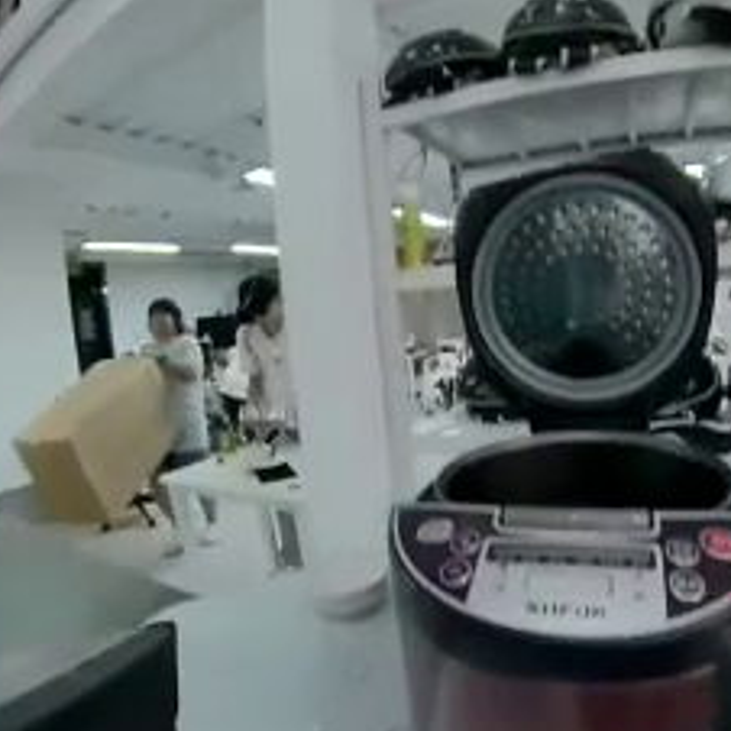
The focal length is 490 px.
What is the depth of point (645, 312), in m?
0.48
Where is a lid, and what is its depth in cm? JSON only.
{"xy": [587, 266], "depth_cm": 48.4}
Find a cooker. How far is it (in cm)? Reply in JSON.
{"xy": [580, 567], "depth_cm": 21.9}
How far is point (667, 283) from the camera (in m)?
0.46
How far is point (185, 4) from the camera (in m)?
1.51
